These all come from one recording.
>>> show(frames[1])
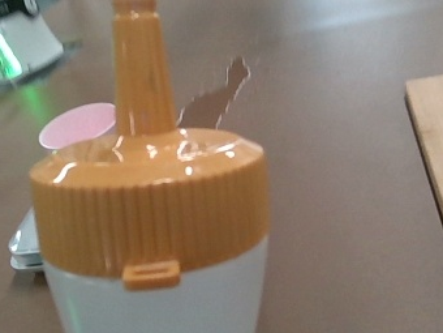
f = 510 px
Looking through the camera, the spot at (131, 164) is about 4 inches away.
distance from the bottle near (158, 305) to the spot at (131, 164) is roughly 1 inch
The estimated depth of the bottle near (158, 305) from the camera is 4 inches.
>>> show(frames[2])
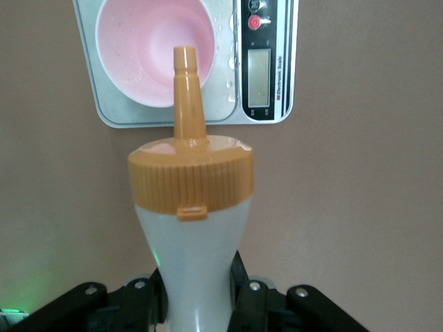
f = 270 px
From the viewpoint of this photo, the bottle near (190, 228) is 4 inches away.
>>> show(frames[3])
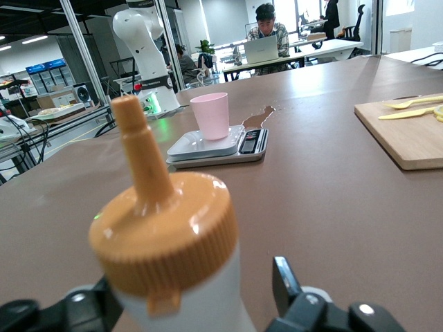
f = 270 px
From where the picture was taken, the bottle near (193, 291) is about 4 inches away.
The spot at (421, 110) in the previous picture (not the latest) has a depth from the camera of 11 inches.
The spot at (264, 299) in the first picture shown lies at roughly 16 inches from the camera.
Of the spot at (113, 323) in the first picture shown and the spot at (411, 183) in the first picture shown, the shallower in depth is the spot at (113, 323) in the first picture shown.
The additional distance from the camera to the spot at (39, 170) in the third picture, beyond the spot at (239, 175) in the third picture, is 10 inches.
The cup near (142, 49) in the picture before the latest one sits 8 inches from the camera.
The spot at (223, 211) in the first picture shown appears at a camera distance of 4 inches.
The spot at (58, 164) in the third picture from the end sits 4 inches from the camera.
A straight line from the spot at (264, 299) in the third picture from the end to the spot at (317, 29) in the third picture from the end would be 22 inches long.
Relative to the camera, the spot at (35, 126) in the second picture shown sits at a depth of 13 inches.
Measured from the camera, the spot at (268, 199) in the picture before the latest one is 13 inches away.
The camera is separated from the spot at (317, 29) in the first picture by 33 inches.
